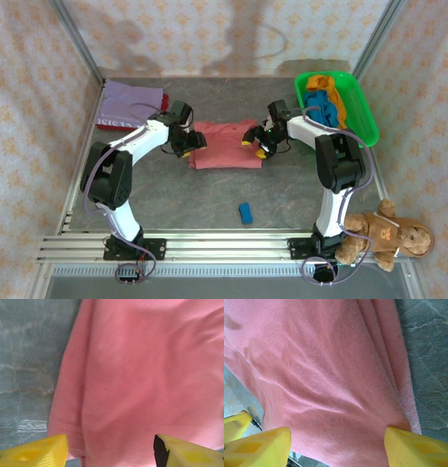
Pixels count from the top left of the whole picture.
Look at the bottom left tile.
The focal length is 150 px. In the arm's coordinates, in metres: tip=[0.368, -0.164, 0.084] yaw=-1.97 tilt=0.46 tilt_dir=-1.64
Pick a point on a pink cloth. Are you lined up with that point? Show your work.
Pink cloth: at (147, 373)
Spot straight below the gripper: (90, 413)
Error right in the picture ≈ 0.058 m
Error up in the picture ≈ 0.032 m
Picture right, in the arm's axes = (cos(yaw), sin(yaw)) = (cos(-1.97), sin(-1.97)) = (-0.389, -0.921)
Picture up, in the arm's axes = (-sin(yaw), cos(yaw)) = (0.921, -0.389)
Move = error right × picture right + error up × picture up = 0.058 × (-0.389, -0.921) + 0.032 × (0.921, -0.389) = (0.007, -0.066) m
Target = tip + move = (0.368, -0.164) + (0.007, -0.066) = (0.375, -0.230) m
Length of the move = √(0.007² + (-0.066)²) = 0.066 m
Lined up (within 0.02 m)? 0.066 ≥ 0.02, so no
